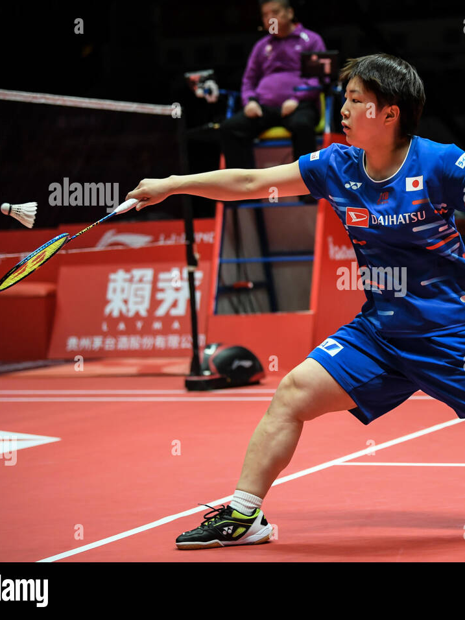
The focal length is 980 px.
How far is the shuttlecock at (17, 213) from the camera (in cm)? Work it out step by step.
Edge pixels: (0, 210), (37, 210)
Real span ≈ 15.9 cm
Span in pixels = 37 - 0 = 37 px
Distance = focal length · real span / span in pixels = 980 · 15.9 / 37 = 421.1 cm
